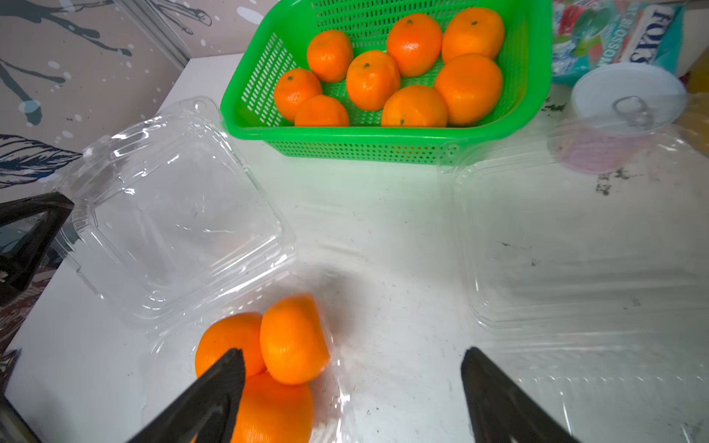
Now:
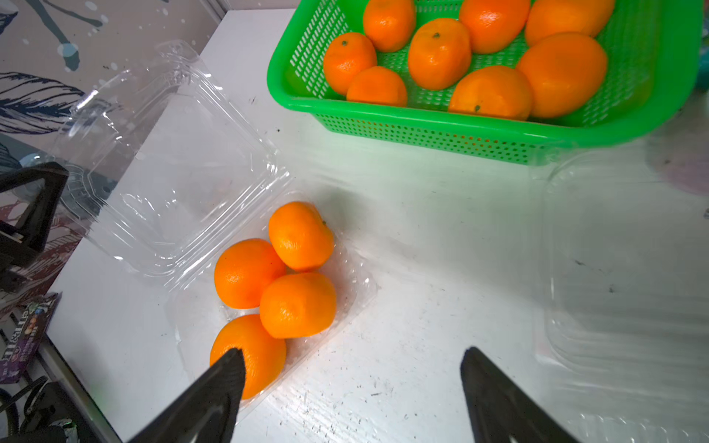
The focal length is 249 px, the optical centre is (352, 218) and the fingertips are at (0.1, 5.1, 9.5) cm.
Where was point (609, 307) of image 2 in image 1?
[531, 279]
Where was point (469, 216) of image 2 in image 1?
[411, 216]
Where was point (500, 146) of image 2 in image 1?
[424, 151]
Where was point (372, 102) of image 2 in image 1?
[316, 126]
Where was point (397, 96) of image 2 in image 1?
[338, 118]
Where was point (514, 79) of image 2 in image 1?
[428, 95]
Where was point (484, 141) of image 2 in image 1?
[410, 148]
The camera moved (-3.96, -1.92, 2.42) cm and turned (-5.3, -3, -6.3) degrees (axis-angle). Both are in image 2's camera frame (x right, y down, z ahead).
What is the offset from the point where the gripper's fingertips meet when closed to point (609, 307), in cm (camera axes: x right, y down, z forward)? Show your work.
Same point in image 1: (531, 279)
Lens distortion: small
Without the rotation = (531, 279) rotated by (5.3, 3, 6.3) degrees = (540, 277)
Parallax in x = 540 - 609 = -69 px
Pixels from centre = 540 - 352 = 188 px
Depth = (focal length × move right - pixels from centre × move ahead) / parallax = (249 × (-3.96) - 188 × 2.42) / (-69) = (-986.04 - 454.96) / (-69) = -1441 / (-69) = 20.9 cm
Right of the camera ≈ 21.7 cm
Down from the camera ≈ 7.0 cm
Offset = (right, down, depth) - fingertips = (21.7, 7.0, 20.9) - (0.1, 5.1, 9.5) = (21.6, 1.9, 11.4) cm
Would the fingertips close on that exact spot? no
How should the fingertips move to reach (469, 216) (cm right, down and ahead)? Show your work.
Same point in image 1: (411, 216)
Lens distortion: small
Without the rotation = (411, 216) rotated by (5.3, 3, 6.3) degrees = (426, 200)
Parallax in x = 426 - 469 = -43 px
Pixels from centre = 426 - 352 = 74 px
Depth = (focal length × move right - pixels from centre × move ahead) / parallax = (249 × (-3.96) - 74 × 2.42) / (-43) = (-986.04 - 179.08) / (-43) = -1165.12 / (-43) = 27.1 cm
Right of the camera = (x - centre x) × depth / focal length = (469 - 352) × 27.1 / 249 = 12.7 cm
Down from the camera = (y - centre y) × depth / focal length = (216 - 218) × 27.1 / 249 = -0.2 cm
Offset = (right, down, depth) - fingertips = (12.7, -0.2, 27.1) - (0.1, 5.1, 9.5) = (12.6, -5.3, 17.6) cm
Would the fingertips close on that exact spot? no
